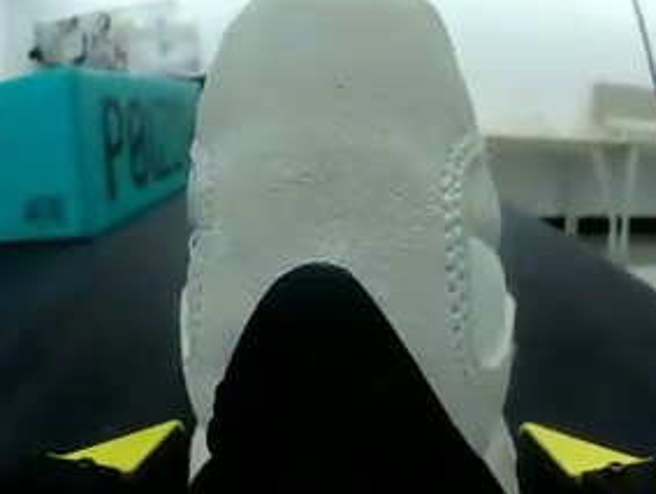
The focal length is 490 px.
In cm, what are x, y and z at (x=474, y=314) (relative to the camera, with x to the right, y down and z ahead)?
(2.4, 1.1, 7.8)

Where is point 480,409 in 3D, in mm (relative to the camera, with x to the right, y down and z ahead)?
(26, 28, 77)

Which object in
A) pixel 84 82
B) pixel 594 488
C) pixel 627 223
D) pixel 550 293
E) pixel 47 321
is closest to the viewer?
pixel 594 488

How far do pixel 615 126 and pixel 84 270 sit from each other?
3.38m

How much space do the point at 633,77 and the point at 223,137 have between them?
3.71 m

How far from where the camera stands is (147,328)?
0.765 ft

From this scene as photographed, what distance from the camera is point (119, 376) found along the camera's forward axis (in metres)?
0.18

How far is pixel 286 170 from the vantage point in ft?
0.26

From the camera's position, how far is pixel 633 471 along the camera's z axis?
6.0cm

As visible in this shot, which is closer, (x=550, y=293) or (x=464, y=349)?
(x=464, y=349)

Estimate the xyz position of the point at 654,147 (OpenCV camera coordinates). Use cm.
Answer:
(206.4, -64.0, 256.6)

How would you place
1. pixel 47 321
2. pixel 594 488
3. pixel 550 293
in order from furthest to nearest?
pixel 550 293 > pixel 47 321 > pixel 594 488

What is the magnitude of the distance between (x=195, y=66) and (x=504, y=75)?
1.94 metres

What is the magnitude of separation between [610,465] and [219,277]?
0.07m

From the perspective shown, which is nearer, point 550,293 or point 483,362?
point 483,362

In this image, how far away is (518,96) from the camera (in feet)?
9.56

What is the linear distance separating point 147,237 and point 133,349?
22.3 centimetres

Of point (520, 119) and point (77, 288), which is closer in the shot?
point (77, 288)

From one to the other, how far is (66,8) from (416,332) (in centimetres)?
380.0

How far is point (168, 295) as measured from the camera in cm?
27.7

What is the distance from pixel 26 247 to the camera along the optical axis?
393 mm

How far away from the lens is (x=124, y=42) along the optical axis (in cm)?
288.5

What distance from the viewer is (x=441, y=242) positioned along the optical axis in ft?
0.25
